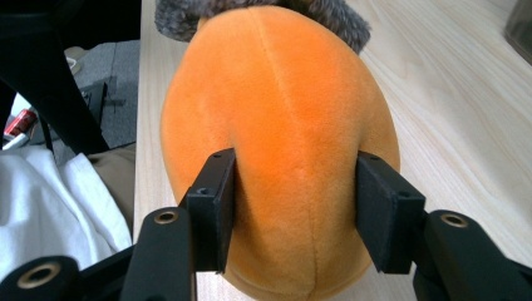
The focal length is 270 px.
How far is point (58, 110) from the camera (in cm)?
41.4
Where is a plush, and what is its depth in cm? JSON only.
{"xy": [274, 95], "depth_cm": 9.0}
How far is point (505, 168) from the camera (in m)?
0.178
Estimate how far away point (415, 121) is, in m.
0.208
